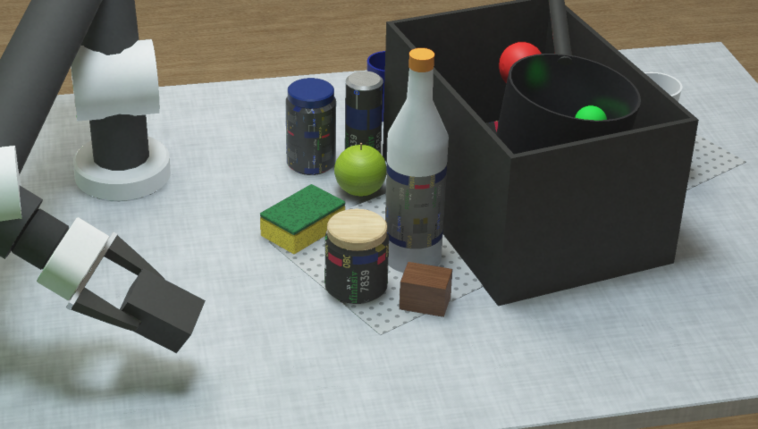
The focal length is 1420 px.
Operator: Camera distance of the spot at pixel (647, 113)?
Robot: ~1.85 m
Operator: Tell me which of the jar at (310, 126) and the block at (163, 310) is more distant from the lens.
Robot: the jar
Operator: Depth of the can at (364, 110) from the viewer?
Robot: ~2.00 m
